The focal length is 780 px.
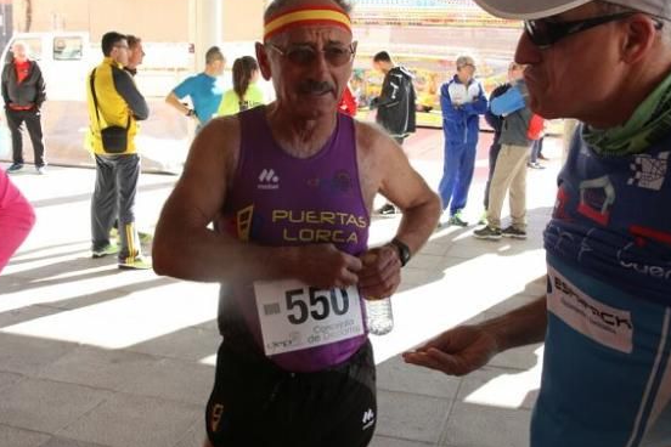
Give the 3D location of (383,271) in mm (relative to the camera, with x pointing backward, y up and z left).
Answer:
(-2173, -132, -131)

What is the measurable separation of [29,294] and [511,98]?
5489 mm

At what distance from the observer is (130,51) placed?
24.9ft

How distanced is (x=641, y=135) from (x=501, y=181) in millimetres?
8002

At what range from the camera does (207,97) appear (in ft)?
29.1

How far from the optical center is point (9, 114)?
40.3ft

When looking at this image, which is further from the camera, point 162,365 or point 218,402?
point 162,365

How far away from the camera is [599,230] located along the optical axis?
1.49m

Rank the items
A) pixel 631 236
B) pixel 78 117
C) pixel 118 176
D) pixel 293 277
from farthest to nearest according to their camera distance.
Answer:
pixel 78 117
pixel 118 176
pixel 293 277
pixel 631 236

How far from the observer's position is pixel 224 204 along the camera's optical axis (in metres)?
2.18

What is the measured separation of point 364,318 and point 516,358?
138 inches

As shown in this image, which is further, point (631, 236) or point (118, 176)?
point (118, 176)

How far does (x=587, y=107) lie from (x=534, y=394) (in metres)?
3.66

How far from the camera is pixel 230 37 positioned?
30461 mm

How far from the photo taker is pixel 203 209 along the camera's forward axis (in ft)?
7.00

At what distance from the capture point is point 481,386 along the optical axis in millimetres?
4944

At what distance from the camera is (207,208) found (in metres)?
2.14

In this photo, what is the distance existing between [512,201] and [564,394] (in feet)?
26.5

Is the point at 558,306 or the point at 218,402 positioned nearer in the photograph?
the point at 558,306

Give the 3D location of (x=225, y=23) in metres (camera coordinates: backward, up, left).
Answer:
(-29.04, 7.47, 4.12)

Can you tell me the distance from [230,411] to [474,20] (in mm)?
21086

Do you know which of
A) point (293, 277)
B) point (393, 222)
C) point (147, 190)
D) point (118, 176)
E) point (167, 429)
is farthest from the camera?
point (147, 190)

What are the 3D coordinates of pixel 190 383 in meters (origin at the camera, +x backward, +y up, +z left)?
(-4.80, -0.98, 0.90)
